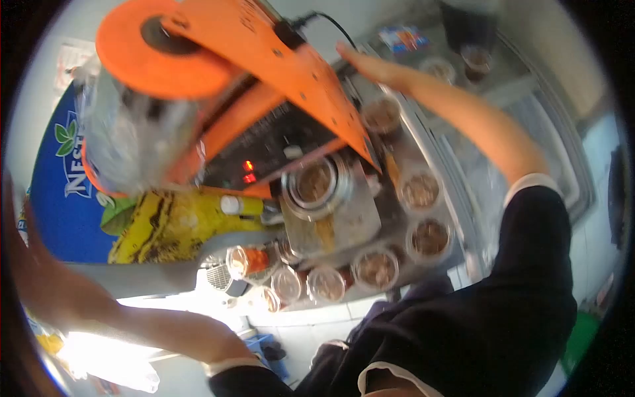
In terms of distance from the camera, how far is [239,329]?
169.6 cm

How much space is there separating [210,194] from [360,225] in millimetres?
294

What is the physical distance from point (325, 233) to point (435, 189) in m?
0.222

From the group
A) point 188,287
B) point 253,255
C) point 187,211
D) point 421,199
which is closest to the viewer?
point 188,287

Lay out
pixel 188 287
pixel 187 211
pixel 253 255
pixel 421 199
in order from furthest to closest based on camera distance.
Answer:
pixel 253 255 > pixel 421 199 > pixel 187 211 > pixel 188 287

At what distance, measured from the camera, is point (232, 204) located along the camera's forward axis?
0.346 meters

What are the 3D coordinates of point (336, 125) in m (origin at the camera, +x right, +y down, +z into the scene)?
(0.024, -0.088, 0.237)

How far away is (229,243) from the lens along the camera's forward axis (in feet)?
1.245

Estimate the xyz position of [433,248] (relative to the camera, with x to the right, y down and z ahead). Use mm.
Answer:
(215, 92, 320)

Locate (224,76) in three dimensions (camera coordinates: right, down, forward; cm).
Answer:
(-6.3, -8.4, 11.2)

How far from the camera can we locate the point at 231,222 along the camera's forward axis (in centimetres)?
39.4

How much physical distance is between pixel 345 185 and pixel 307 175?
0.085 meters

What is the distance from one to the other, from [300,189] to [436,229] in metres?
0.270

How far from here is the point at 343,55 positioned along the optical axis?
0.253m

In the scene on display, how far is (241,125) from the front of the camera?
18.5 cm

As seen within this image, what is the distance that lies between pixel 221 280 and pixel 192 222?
0.483 meters

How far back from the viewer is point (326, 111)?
0.741 feet

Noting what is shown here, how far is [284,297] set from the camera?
0.491 metres

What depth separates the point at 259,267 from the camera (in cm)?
52.5

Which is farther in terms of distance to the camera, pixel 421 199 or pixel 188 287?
pixel 421 199

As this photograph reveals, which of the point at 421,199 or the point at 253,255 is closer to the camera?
the point at 421,199

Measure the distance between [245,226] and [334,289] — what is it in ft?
0.784

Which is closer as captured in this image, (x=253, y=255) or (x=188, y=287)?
(x=188, y=287)
